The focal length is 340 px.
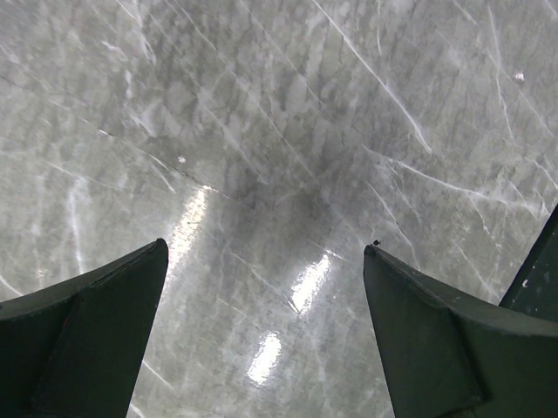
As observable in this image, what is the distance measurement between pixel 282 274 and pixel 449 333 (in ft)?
0.571

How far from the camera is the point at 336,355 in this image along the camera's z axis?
0.251 metres

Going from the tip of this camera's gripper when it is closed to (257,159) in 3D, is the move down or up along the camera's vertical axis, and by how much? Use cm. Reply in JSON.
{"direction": "up", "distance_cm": 5.3}

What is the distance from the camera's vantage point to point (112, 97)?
0.752 feet

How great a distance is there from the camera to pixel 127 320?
0.111 metres

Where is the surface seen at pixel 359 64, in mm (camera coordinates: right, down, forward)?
(57, -101, 235)

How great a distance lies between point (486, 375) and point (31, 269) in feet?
0.895

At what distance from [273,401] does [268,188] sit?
0.157m

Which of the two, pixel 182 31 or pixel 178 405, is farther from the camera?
pixel 178 405

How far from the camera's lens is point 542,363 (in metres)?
0.049

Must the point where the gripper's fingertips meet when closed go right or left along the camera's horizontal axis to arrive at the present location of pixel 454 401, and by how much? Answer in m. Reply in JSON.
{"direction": "right", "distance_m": 0.044}

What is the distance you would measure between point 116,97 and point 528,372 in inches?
9.93

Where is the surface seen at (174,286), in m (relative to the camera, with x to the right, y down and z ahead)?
(-0.073, 0.053, 0.241)

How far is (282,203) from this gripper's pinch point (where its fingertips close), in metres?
0.094

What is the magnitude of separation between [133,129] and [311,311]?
178 millimetres

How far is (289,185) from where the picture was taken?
0.239m

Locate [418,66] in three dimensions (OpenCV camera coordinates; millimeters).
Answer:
(98, -101, 237)

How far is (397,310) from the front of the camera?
0.352ft

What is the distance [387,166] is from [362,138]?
0.027 meters

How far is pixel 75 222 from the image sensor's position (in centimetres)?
23.4

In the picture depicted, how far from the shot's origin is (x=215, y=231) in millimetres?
239

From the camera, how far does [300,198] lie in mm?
240

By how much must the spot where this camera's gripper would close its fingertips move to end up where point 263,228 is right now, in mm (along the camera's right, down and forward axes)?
(-4, -5, 91)
